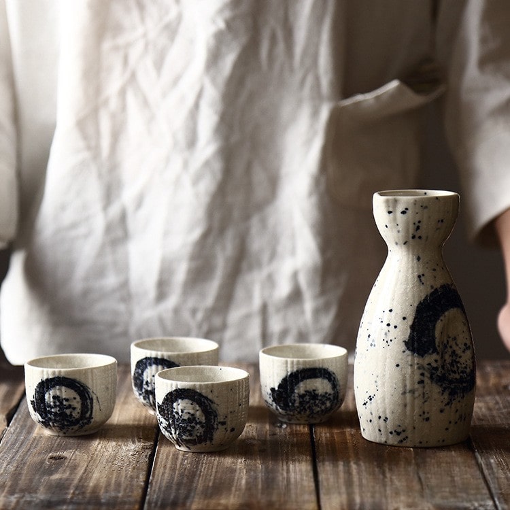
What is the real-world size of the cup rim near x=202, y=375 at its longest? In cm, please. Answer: Roughly 5.5 cm
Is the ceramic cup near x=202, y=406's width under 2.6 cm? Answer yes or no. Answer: No
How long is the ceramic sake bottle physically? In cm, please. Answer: Roughly 14.3 cm
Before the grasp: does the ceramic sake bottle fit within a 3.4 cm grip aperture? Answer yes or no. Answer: No
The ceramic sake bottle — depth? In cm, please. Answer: Roughly 63.2 cm
